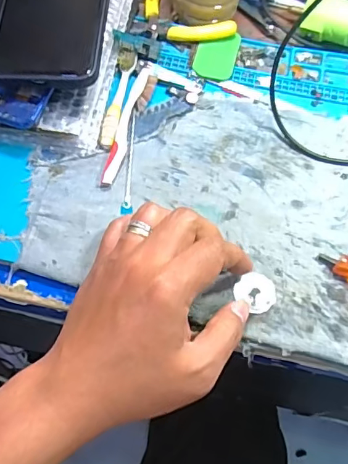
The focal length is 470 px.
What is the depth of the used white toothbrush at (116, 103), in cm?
37.9
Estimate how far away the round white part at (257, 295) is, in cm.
32.2
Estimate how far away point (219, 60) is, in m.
0.399
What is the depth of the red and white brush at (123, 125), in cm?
36.8
